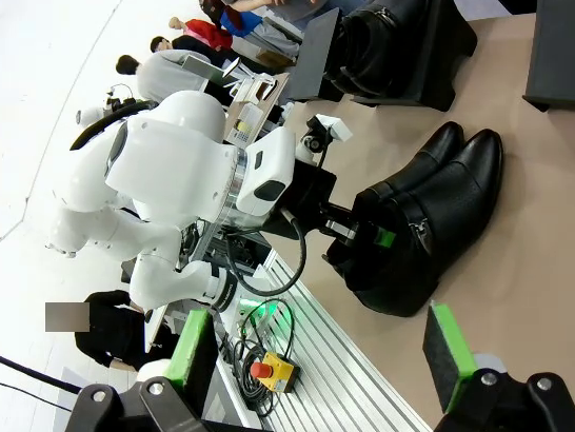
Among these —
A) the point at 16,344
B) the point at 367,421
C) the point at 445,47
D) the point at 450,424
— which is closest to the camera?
the point at 450,424

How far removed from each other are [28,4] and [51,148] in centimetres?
155.1

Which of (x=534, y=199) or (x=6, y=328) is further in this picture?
(x=6, y=328)

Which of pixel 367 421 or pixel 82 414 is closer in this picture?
pixel 82 414

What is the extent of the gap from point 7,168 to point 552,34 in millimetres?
4220

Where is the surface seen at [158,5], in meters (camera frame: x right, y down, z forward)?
(-1.339, -2.132, 3.333)

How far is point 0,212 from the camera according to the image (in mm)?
3197

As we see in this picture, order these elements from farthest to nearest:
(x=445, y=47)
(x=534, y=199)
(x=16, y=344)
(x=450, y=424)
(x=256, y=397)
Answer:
(x=16, y=344), (x=256, y=397), (x=445, y=47), (x=534, y=199), (x=450, y=424)

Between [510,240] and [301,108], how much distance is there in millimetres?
857

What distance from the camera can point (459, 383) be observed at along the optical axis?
9.3 centimetres

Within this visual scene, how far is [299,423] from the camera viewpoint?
773mm

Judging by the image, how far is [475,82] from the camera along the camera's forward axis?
1.734ft

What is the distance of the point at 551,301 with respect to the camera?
313 mm

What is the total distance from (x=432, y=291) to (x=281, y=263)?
73.6 centimetres

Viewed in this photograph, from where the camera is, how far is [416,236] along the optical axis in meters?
0.42

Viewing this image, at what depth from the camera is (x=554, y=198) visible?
13.79 inches

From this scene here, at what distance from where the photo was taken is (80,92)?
3.29m

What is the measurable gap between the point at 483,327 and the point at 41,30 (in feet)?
13.86

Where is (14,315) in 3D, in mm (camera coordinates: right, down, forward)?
(-2256, 813, 2493)

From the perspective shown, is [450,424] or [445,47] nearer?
[450,424]

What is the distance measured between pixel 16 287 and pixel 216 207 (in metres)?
3.35

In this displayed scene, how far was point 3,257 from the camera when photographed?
2839 millimetres

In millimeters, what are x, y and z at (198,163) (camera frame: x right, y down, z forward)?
(-87, -50, 362)
